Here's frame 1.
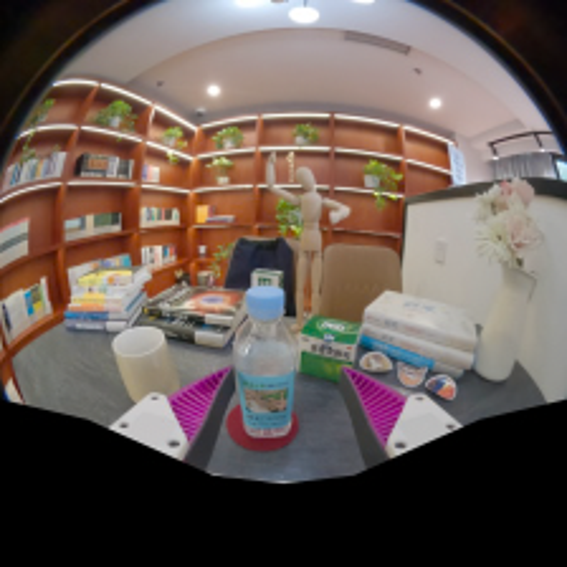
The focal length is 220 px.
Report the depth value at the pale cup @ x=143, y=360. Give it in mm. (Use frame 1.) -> ~209mm
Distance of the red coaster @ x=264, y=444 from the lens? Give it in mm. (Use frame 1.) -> ~200mm
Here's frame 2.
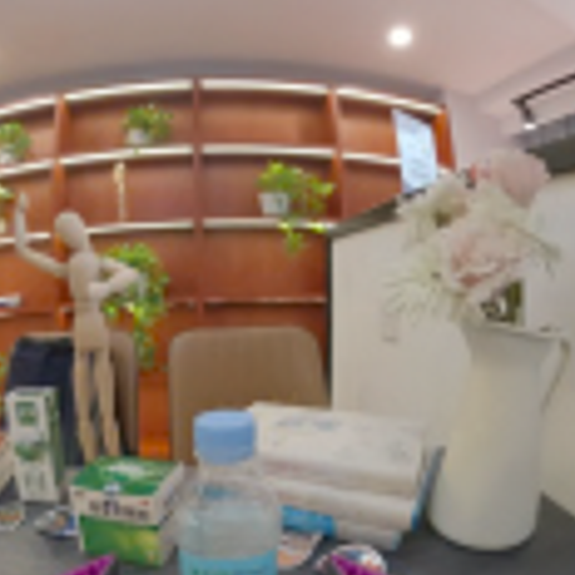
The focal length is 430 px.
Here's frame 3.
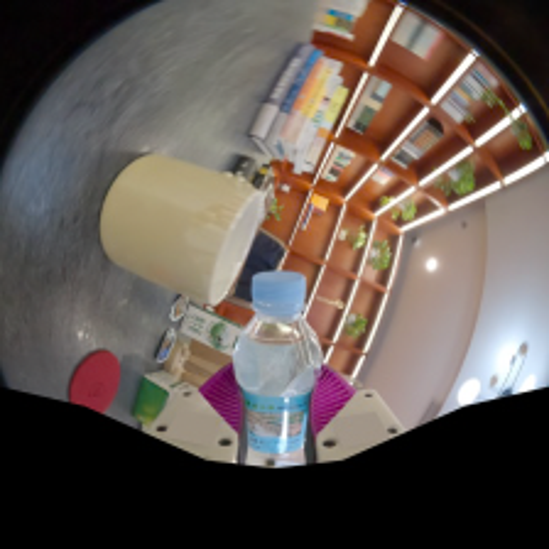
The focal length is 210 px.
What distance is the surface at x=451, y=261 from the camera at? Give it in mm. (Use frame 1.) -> ~696mm
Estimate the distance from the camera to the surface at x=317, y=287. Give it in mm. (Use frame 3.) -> ~2622mm
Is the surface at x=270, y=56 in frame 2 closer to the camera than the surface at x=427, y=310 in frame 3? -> no
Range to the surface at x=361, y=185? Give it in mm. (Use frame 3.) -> ~2170mm
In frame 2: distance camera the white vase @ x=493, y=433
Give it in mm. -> ~375mm
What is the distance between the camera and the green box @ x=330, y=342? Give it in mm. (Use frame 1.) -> ~307mm
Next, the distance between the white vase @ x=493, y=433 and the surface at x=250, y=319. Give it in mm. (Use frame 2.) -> ~2405mm
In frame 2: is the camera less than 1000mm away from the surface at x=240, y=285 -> no
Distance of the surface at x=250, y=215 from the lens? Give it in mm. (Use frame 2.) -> ~2762mm
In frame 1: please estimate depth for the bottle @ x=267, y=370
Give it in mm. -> ~150mm
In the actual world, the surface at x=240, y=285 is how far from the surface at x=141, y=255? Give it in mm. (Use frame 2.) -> ~650mm
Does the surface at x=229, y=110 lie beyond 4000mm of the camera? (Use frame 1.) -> no
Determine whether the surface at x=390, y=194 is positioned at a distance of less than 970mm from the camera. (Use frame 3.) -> no
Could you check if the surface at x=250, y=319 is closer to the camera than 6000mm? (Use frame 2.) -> yes
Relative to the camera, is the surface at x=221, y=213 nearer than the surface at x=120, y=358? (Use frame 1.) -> no
